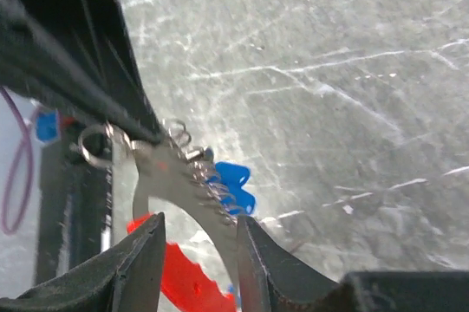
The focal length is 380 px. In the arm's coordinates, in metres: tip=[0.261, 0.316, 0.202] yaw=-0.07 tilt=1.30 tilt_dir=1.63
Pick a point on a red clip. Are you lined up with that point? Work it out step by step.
Red clip: at (189, 289)
Going straight down, the gripper lands at: (311, 283)
Offset right in the image ~ -0.031 m
Offset up in the image ~ -0.019 m
Image right, in the arm's axes = (cos(yaw), sin(yaw)) = (cos(-0.07), sin(-0.07)) = (0.998, -0.070)
Image up, in the arm's axes = (-sin(yaw), cos(yaw)) = (0.070, 0.998)
Move = offset right * image right + offset up * image up = -0.031 * (0.998, -0.070) + (-0.019) * (0.070, 0.998) = (-0.032, -0.017) m
Target = tip + move = (0.261, 0.316) + (-0.032, -0.017) = (0.229, 0.299) m
Distance to move = sqrt((-0.032)**2 + (-0.017)**2) = 0.036 m
Lined up (within 0.02 m)? 0.036 >= 0.02, so no
